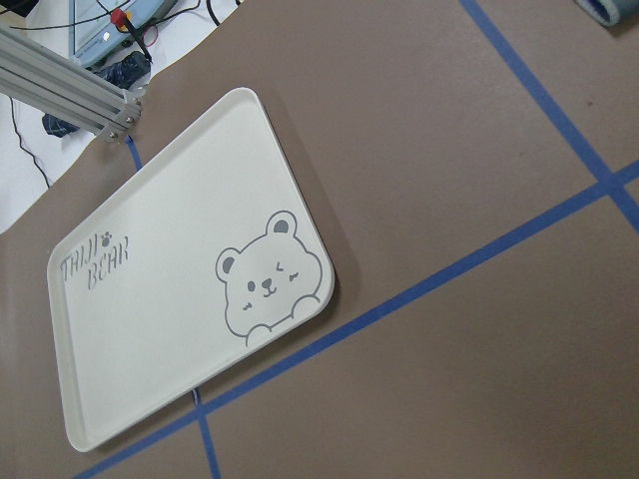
Query: In terms of depth, which comes first from the camera: the spot at (x=317, y=290) or the spot at (x=400, y=438)?
Result: The spot at (x=400, y=438)
Query: What's the depth of the spot at (x=256, y=383) in this frame in inches? Roughly is fine. Say it as you would aloud.
Result: Sixteen inches
Query: Can you tell me whether the spot at (x=412, y=109) or the spot at (x=36, y=346) is closer to the camera?
Result: The spot at (x=412, y=109)
Query: How much distance separates the camera from the spot at (x=557, y=189) in inches? Roughly is fine. Say it as you would aloud.
Result: Twelve inches
Query: What depth does the camera see the spot at (x=447, y=284) at in inches? Roughly is fine. Say it as you would aloud.
Result: Thirteen inches
Query: Can you measure the spot at (x=36, y=346) to the spot at (x=447, y=284) in inches? Roughly is fine. Say it as you would aloud.
Result: Twenty-two inches
